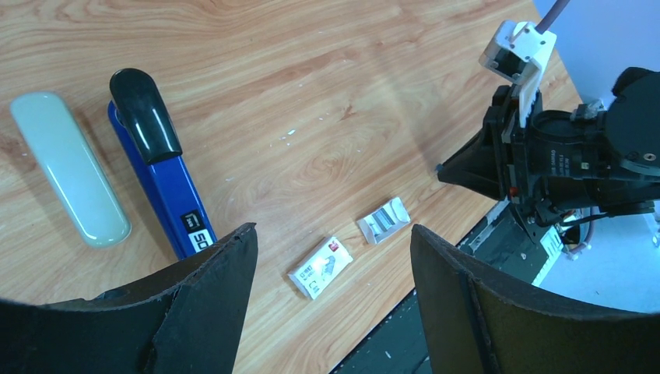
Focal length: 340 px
The difference in camera distance, point (619, 265) minus point (186, 79), is 283 mm.
Measured from the camera, point (75, 34) is 262 mm away.
Seen from the camera, point (322, 236) lies at a depth of 331 mm.
Between point (619, 265) and point (524, 337), the distance is 702 mm.
Point (192, 148) has a depth from the camera of 289 mm.
A string stretched from point (226, 70) to point (186, 79) would measure 39 mm.
Point (524, 337) has a depth from the camera of 60 mm.
A straight line from point (322, 236) to point (192, 148) would be 144 mm long.
